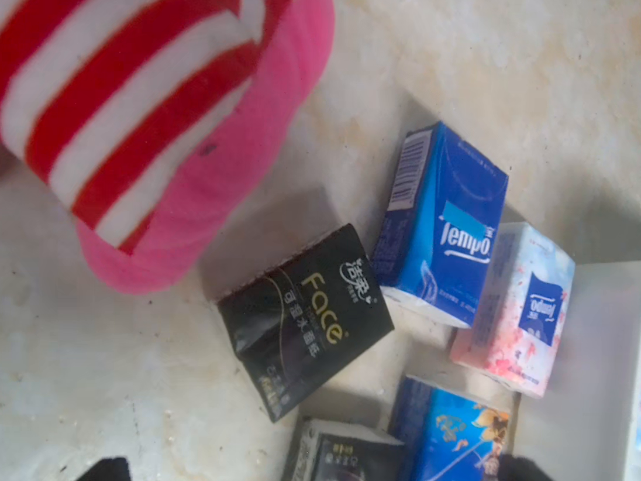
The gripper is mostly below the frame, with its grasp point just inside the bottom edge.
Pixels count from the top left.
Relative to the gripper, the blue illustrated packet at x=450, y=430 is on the right.
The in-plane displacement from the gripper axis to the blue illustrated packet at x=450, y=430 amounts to 5.7 cm right and 5.5 cm down.
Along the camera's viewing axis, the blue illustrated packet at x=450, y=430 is 17.3 cm out.
